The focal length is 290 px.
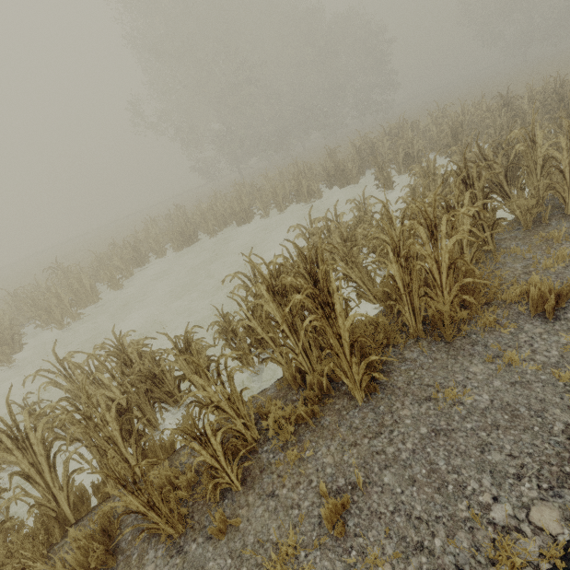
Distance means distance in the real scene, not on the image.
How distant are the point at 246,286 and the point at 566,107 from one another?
12.2 metres

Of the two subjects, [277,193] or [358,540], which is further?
[277,193]

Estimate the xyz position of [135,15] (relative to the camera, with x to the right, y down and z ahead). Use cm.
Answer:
(-1147, -2077, 2286)

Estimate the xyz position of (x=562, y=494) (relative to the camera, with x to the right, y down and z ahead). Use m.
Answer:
(2.16, 1.63, 2.27)

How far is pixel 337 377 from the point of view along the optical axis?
13.0ft

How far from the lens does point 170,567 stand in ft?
9.22

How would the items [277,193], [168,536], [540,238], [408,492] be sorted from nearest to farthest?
1. [408,492]
2. [168,536]
3. [540,238]
4. [277,193]

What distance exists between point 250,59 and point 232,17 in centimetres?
642

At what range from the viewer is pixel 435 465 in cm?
275

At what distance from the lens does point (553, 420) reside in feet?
8.93

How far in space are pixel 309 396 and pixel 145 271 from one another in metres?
14.0

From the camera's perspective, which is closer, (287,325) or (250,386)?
(287,325)

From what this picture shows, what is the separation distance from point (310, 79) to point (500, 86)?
17.3m

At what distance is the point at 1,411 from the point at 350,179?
15525mm

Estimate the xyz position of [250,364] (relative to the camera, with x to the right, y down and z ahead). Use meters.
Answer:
(-0.61, 1.38, 5.13)

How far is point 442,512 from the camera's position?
244 cm

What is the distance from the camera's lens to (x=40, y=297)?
1177 centimetres

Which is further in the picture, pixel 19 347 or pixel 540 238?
pixel 19 347

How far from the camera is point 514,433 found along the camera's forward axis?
2.75 m

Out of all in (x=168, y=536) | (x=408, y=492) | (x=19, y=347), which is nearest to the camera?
(x=408, y=492)

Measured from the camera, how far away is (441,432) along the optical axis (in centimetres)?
298

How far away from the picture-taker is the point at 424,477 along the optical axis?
270 cm
